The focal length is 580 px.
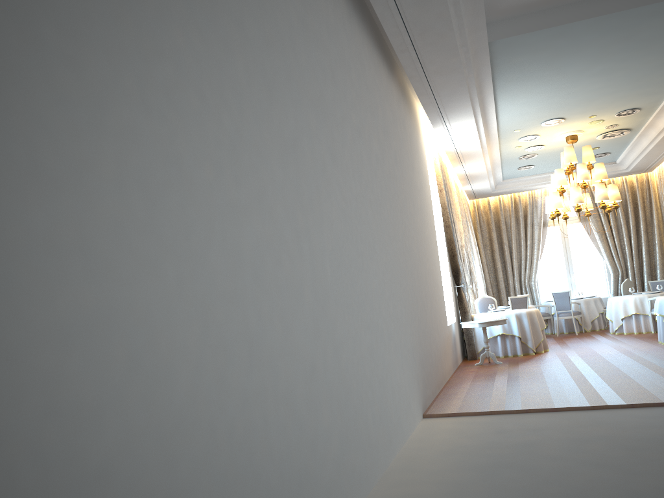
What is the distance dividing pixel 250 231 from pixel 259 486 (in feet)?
3.67

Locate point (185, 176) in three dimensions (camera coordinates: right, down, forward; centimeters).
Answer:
(-56, -28, 219)

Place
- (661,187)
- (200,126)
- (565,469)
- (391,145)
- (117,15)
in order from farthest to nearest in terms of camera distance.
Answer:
1. (661,187)
2. (391,145)
3. (565,469)
4. (200,126)
5. (117,15)

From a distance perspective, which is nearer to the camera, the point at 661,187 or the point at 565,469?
the point at 565,469

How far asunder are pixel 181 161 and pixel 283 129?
120 centimetres

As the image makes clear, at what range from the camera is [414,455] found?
4802 millimetres

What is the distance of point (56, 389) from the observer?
1.45 m

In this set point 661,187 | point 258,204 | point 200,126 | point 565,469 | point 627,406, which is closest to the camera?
point 200,126

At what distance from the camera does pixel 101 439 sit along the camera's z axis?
1.58 m

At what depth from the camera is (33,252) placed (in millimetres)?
1442

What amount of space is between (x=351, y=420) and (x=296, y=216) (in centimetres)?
143

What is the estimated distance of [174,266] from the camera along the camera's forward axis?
6.68 ft

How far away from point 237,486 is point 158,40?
5.68ft

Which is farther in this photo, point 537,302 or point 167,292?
point 537,302

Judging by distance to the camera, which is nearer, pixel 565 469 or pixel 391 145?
pixel 565 469

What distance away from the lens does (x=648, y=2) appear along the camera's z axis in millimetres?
6622

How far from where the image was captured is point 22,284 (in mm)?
1396

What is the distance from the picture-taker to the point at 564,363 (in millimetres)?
9160

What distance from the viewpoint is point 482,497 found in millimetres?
3632

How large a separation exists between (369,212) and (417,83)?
3.12m

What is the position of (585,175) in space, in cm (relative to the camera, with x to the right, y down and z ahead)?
(498, -145, 1131)

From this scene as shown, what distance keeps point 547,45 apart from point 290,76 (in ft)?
16.9

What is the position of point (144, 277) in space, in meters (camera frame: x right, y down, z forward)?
(-0.61, 0.09, 1.87)
